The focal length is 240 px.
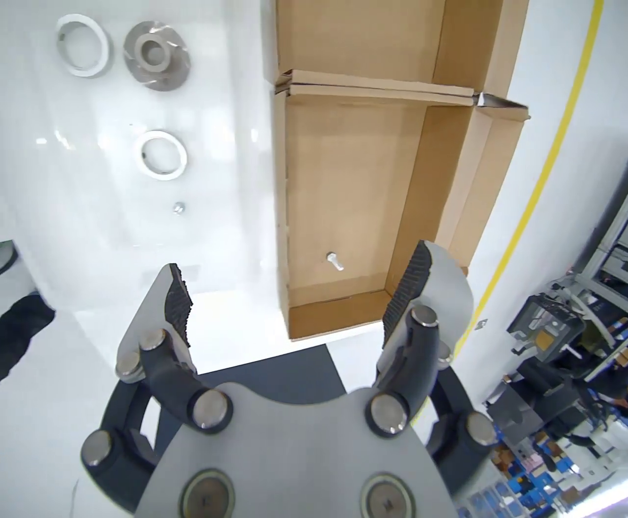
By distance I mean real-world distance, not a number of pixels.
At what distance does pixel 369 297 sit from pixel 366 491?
401 millimetres

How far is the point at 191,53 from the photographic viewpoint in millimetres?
212

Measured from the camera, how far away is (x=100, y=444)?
0.200ft

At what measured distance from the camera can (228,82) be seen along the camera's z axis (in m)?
0.231

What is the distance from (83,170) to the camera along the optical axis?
9.34 inches

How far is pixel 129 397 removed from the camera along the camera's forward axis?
0.075 m

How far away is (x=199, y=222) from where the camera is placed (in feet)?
0.972

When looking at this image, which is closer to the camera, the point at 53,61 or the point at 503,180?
the point at 53,61

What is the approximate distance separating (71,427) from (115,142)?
86.73 inches

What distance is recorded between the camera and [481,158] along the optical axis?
16.17 inches

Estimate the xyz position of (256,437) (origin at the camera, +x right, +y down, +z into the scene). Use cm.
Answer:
(-1.0, 4.2, 5.3)

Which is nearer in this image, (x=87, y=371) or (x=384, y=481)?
(x=384, y=481)

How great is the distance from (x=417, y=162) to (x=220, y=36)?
27.9 centimetres

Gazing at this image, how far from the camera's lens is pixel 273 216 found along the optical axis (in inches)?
12.53

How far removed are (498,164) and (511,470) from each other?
6085 mm

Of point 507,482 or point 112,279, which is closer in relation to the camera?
point 112,279

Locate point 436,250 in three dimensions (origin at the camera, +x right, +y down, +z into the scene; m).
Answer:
(0.059, 0.000, 0.100)

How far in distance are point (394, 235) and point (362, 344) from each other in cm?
158.2

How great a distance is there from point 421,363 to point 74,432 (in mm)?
2413

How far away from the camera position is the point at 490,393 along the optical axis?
3273 millimetres

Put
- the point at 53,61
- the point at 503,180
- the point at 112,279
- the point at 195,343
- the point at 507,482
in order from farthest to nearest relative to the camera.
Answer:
the point at 507,482 → the point at 503,180 → the point at 195,343 → the point at 112,279 → the point at 53,61

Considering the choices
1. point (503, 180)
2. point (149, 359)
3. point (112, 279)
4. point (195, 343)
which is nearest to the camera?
point (149, 359)

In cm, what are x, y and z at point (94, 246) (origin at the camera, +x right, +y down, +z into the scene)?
(-24.5, -0.7, 27.8)
